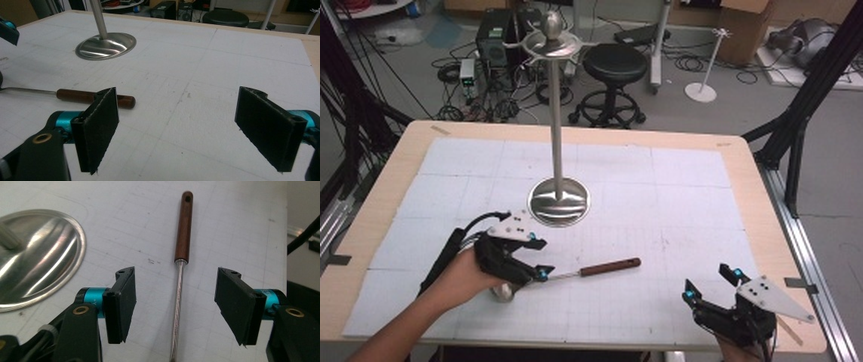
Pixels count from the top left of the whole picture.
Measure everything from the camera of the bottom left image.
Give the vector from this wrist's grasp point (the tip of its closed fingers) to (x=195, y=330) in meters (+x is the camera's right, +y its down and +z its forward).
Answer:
(0.027, 0.052, 0.053)

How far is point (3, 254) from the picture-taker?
18.3 centimetres

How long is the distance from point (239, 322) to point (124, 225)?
0.196 metres

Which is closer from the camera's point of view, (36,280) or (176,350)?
(176,350)

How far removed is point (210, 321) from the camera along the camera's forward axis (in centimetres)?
17.1

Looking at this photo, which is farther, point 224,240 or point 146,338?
point 224,240

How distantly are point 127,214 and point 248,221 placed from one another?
0.181 meters

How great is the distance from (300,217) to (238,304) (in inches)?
61.65

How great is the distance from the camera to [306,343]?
0.052 metres

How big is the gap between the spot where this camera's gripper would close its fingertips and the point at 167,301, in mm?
71

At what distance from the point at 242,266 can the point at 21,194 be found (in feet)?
1.109

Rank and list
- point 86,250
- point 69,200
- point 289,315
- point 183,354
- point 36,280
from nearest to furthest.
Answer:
point 289,315, point 183,354, point 36,280, point 86,250, point 69,200

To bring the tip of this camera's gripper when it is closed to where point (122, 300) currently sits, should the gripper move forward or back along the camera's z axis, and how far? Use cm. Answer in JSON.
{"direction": "back", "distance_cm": 4.1}

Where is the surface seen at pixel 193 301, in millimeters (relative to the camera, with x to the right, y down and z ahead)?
(37, 34, 180)

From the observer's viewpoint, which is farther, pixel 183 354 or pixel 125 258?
pixel 125 258

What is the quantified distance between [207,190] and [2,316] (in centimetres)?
32.1

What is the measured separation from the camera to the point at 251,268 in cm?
20.4

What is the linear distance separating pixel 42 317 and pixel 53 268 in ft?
0.177

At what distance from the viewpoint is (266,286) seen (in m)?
0.193

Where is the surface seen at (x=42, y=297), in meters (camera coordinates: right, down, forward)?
(-0.126, 0.028, 0.173)

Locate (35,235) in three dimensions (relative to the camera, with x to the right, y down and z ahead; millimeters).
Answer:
(-154, -44, 202)

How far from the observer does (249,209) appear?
0.842 ft

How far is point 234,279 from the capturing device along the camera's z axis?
0.284ft

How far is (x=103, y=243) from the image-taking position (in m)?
0.213

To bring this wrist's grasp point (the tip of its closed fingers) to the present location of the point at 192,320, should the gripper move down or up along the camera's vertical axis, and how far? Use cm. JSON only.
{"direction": "down", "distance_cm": 4.3}

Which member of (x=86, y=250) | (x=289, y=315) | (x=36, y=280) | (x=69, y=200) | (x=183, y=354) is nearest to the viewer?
(x=289, y=315)

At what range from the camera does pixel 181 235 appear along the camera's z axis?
0.675ft
